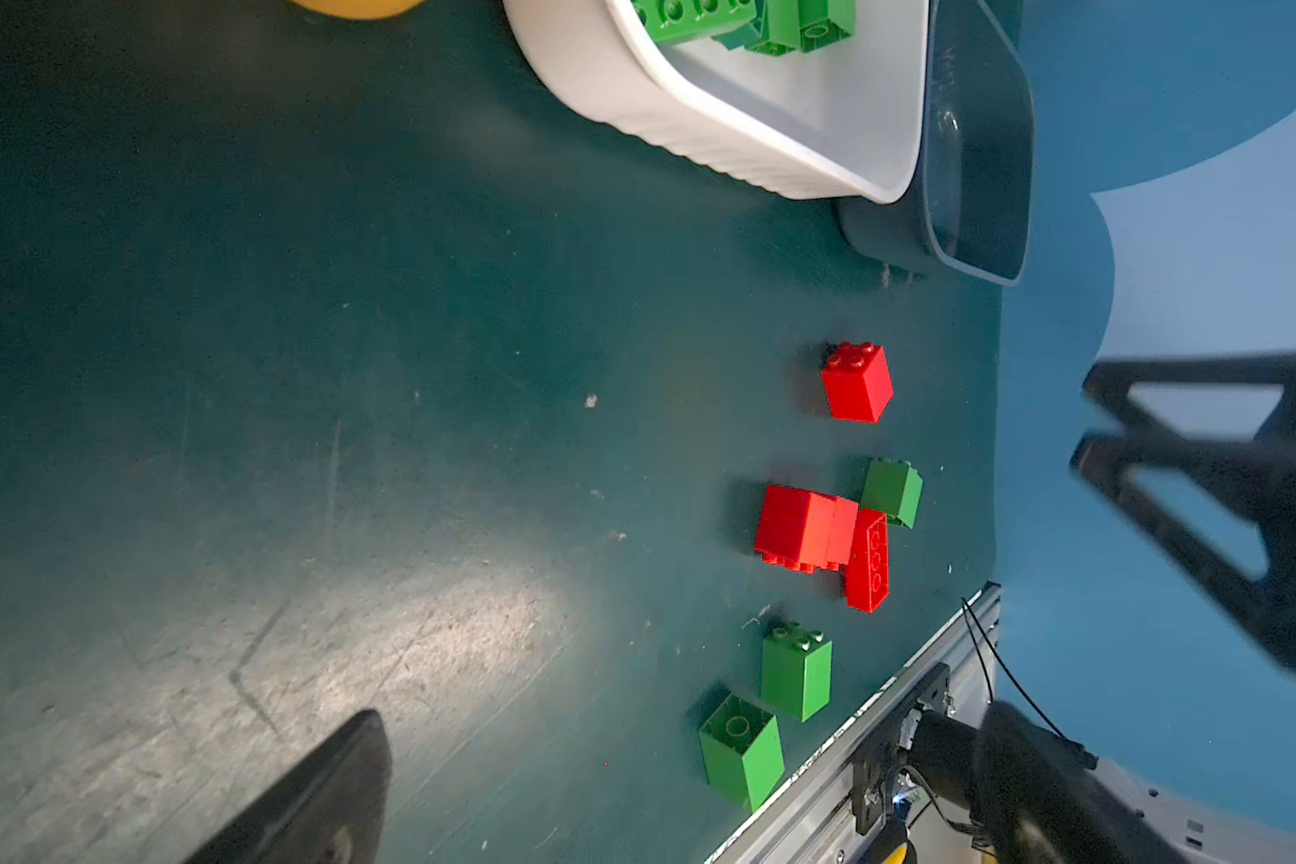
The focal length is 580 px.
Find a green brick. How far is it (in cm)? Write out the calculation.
Location: (741, 728)
Edge pixels: (702, 724), (782, 776)
Apparent size = sqrt((782 - 702)^2 + (776 - 724)^2) = 95 px
Actual size ≈ 5.4 cm
Depth = focal length * actual size / apparent size = 580 * 5.4 / 95 = 33.0 cm
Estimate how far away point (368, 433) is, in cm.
18.7
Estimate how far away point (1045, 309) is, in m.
0.690
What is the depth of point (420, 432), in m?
0.200
